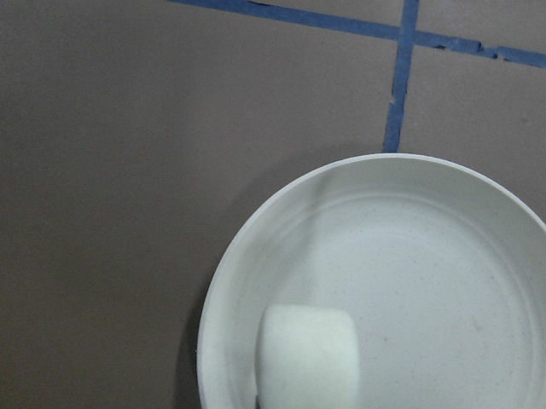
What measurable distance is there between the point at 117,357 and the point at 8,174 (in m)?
0.125

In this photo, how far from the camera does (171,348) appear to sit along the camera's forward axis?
0.221 meters

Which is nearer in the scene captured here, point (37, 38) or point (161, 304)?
point (161, 304)

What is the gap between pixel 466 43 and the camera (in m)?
0.254

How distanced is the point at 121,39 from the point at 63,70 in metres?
0.040

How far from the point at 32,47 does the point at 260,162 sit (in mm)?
159

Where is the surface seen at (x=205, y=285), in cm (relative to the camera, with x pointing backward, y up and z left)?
(-22.7, -4.5, 3.9)

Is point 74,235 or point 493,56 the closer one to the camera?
point 74,235

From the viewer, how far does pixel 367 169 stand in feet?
0.707

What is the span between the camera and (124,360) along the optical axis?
22.0 cm

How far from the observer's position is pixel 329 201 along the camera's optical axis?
22.3 centimetres

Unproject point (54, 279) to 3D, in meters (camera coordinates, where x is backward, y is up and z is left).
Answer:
(-0.226, -0.041, 0.125)

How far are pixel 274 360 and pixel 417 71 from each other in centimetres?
20.0

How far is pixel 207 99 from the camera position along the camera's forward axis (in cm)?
24.4

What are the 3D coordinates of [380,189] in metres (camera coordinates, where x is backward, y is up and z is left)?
(-0.224, 0.010, -0.060)

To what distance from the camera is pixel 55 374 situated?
0.218 meters

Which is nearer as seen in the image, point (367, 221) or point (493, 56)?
point (367, 221)

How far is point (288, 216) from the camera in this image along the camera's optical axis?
0.217 meters

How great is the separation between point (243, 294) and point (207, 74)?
13.5cm

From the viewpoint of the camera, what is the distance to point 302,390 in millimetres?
134

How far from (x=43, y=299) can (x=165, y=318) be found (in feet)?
0.230
